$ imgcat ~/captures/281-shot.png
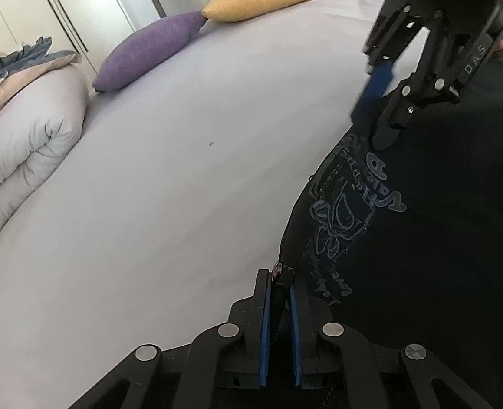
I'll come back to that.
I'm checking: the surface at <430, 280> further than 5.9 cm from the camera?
Yes.
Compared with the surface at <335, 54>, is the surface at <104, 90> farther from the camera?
Yes.
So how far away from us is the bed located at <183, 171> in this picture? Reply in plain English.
The bed located at <183, 171> sits about 32.5 cm away.
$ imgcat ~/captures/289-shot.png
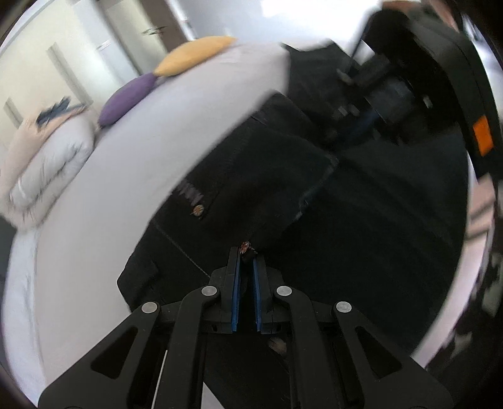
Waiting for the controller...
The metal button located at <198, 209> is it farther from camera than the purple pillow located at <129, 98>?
No.
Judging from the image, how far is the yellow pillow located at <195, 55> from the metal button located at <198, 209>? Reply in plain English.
Around 95.2 cm.
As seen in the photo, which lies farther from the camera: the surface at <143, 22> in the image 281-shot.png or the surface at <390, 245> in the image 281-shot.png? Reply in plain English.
The surface at <143, 22> in the image 281-shot.png is farther.
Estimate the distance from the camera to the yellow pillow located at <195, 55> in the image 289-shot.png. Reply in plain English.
The depth is 72.8 cm.
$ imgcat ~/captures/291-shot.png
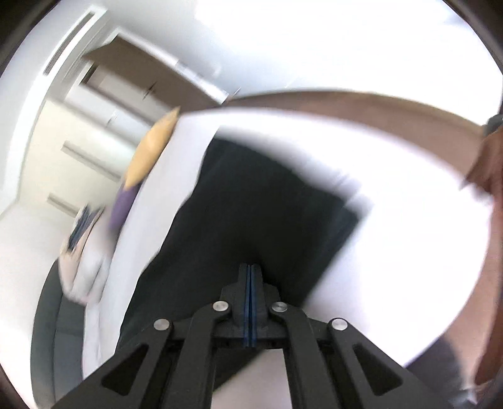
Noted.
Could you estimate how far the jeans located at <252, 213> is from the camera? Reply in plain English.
It's 16.3 cm away.
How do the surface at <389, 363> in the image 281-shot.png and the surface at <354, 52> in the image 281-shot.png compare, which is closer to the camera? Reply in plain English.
The surface at <389, 363> in the image 281-shot.png is in front.
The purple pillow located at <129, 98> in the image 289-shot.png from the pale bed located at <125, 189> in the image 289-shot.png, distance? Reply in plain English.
roughly 72.2 cm
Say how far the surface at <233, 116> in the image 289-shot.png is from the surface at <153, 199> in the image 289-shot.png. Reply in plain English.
It's about 22.5 cm.
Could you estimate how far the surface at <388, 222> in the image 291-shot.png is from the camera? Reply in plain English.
Close to 11.0 cm.
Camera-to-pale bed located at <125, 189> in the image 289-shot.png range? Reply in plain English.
Roughly 36.7 cm from the viewpoint.
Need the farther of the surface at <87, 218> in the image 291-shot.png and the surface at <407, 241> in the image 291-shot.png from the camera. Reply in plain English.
Farther: the surface at <87, 218> in the image 291-shot.png
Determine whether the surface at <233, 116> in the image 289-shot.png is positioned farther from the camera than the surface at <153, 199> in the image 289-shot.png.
Yes.
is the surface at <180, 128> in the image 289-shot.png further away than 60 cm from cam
No.
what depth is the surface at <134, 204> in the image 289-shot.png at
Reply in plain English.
32.5 cm.
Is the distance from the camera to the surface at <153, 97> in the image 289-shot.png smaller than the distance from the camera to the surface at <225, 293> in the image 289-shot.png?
No.
